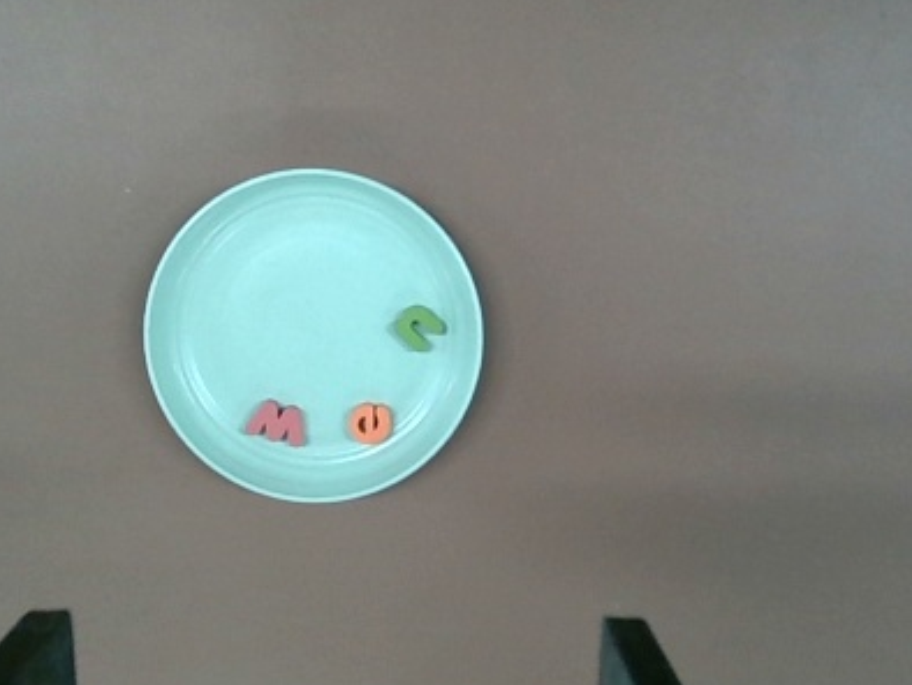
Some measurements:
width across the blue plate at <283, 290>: 7.8 in
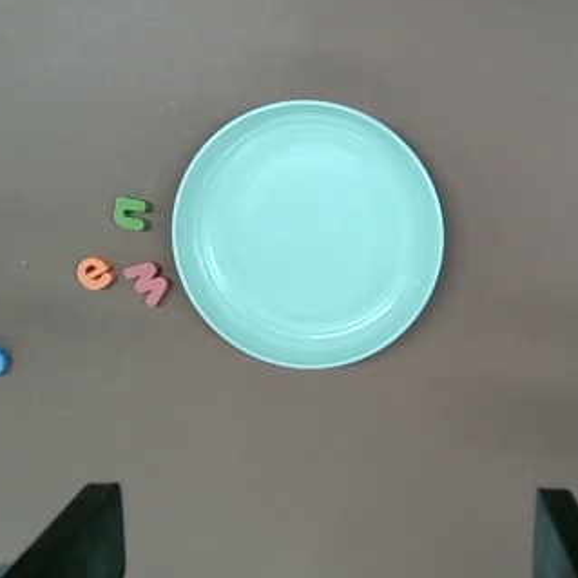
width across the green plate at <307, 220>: 7.8 in
